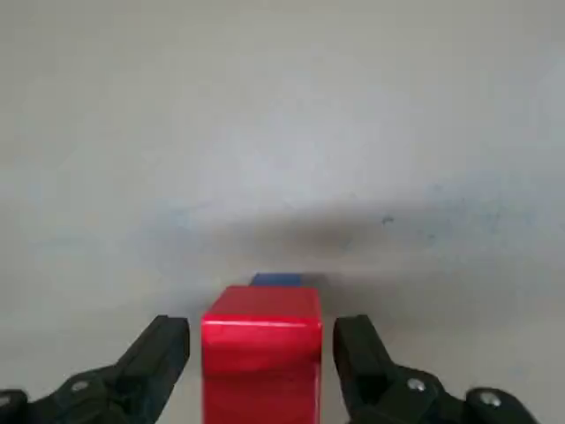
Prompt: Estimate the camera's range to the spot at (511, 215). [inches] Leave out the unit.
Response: 9

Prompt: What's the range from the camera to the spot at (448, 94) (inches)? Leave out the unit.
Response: 9

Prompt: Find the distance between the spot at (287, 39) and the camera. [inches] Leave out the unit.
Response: 9

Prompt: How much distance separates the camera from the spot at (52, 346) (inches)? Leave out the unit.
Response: 10

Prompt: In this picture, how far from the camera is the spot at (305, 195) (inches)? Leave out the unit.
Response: 9

